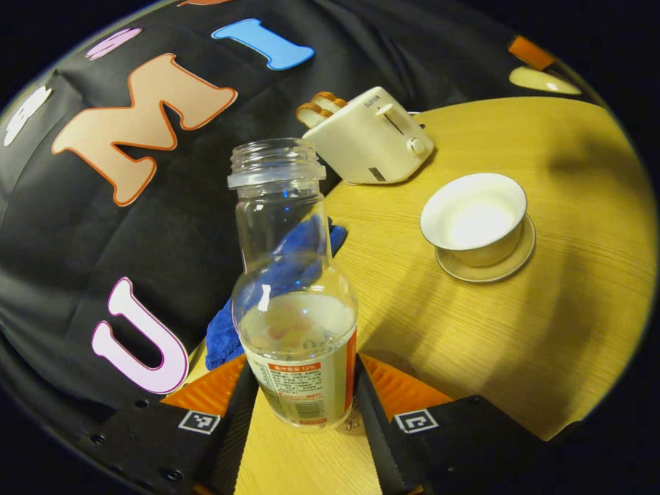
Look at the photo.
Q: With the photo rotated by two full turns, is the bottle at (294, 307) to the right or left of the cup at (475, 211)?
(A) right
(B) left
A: (B)
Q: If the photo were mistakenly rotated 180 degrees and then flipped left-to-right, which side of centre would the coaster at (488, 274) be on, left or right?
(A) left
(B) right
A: (B)
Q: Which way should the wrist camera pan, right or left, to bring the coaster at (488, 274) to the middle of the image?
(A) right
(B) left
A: (A)
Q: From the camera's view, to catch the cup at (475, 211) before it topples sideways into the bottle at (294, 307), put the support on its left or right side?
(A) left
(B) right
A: (A)
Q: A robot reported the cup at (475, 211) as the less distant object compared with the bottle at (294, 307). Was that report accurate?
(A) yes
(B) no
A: (B)
